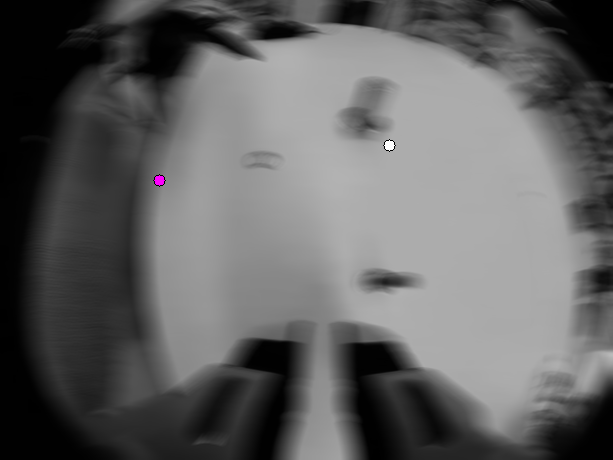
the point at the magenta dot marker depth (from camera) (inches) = 6.7
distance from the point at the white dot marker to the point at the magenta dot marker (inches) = 9.9
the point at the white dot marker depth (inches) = 7.5
